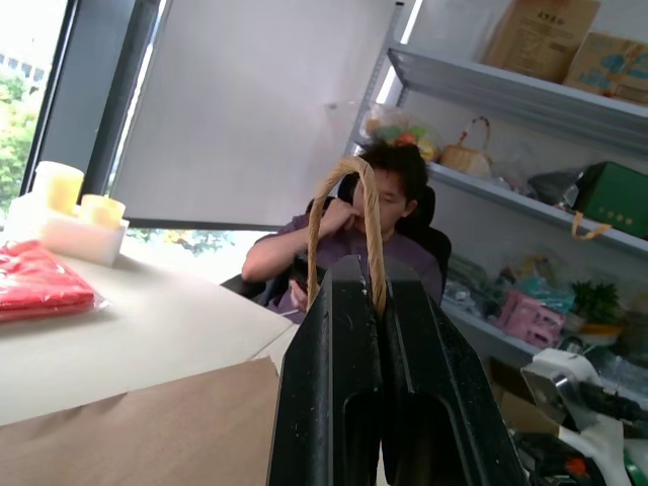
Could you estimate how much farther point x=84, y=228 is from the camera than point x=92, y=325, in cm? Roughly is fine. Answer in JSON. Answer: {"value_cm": 13}
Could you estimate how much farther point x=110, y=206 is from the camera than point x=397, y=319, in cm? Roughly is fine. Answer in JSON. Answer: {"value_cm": 55}
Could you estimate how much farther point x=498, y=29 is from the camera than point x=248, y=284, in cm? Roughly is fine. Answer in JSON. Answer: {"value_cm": 37}
